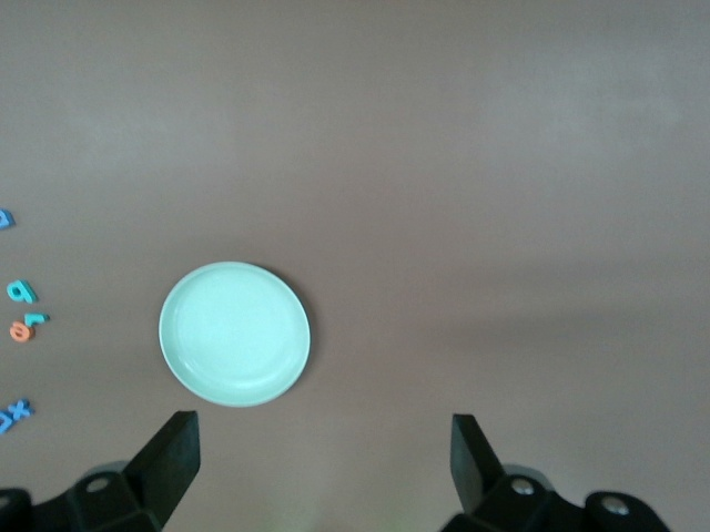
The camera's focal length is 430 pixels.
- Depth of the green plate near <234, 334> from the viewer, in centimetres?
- 58.3 centimetres
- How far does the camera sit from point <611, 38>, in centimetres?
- 52.5 centimetres
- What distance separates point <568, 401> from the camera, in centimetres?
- 61.9 centimetres
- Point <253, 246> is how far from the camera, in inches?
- 22.3 inches
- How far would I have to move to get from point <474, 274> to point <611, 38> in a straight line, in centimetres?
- 33.6 centimetres
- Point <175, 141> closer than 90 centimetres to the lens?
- yes
